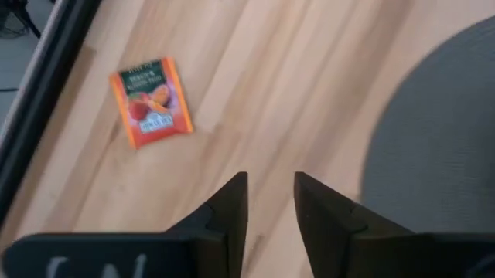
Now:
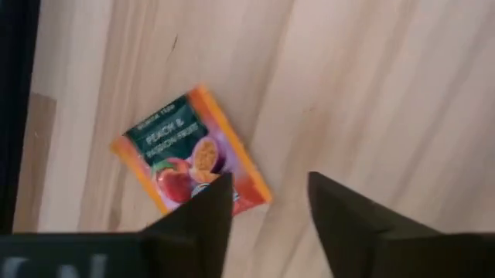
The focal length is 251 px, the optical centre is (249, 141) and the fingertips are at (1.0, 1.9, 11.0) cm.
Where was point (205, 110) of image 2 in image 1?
[168, 70]
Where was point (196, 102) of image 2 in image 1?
[164, 64]
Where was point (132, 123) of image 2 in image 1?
[127, 68]
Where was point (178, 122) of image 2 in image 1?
[151, 73]
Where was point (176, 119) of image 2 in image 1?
[150, 71]
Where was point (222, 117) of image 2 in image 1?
[176, 76]
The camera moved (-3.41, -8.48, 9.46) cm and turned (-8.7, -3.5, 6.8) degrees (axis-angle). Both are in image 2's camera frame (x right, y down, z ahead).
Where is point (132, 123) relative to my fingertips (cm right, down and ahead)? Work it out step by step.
Match in image 1: (127, 68)
Lens distortion: small
With the camera's turn undone = (127, 68) rotated by (8.7, 3.5, -6.8) degrees = (129, 42)
Shift in y = 42 − 123 = -81 px
Pixels from centre = 42 − 141 = -99 px
Depth = (focal length × move down − pixels from centre × move ahead) / shift = (251 × (-8.48) − (-99) × 9.46) / (-81) = (-2128.48 − (-936.54)) / (-81) = -1191.94 / (-81) = 14.7 cm
Right of the camera = (x − centre x) × depth / focal length = (132 − 249) × 14.7 / 251 = -6.9 cm
Down from the camera = (y − centre y) × depth / focal length = (123 − 141) × 14.7 / 251 = -1.1 cm
Offset = (right, down, depth) − fingertips = (-6.9, -1.1, 14.7) − (1.0, 1.9, 11.0) = (-7.9, -3.0, 3.7) cm
Would closing now pinch that exact spot? no
